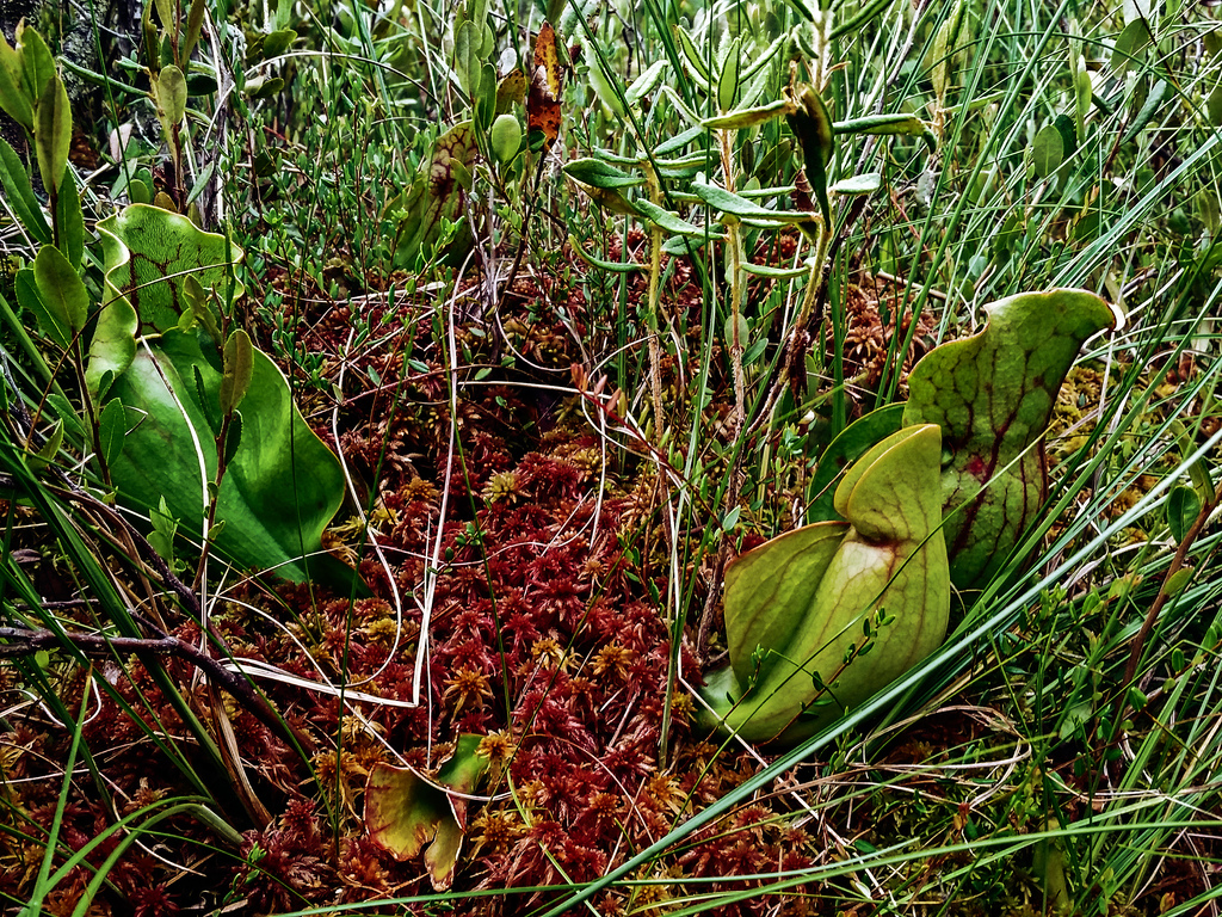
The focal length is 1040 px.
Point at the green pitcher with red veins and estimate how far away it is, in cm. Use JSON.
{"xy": [838, 601], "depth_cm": 33.0}
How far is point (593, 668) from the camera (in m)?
0.372
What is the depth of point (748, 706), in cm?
34.5
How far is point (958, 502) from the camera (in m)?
0.348
